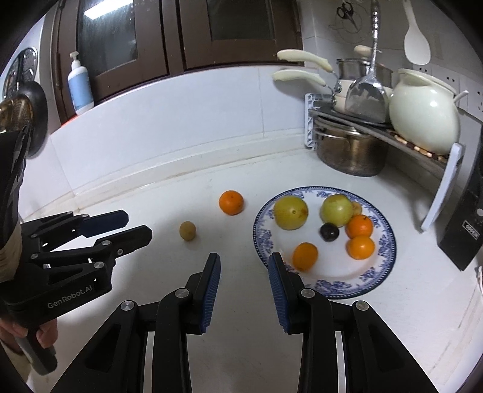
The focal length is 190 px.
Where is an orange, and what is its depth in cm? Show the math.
Pixel: (231, 202)
Opposite edges: (218, 202), (244, 202)
Span in pixels = 244 - 218 = 26 px
True span: about 4.1 cm
Distance from the camera = focal length * true span / span in pixels = 190 * 4.1 / 26 = 30.0 cm
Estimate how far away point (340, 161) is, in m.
0.38
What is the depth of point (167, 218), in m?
0.32
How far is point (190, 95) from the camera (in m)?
0.36
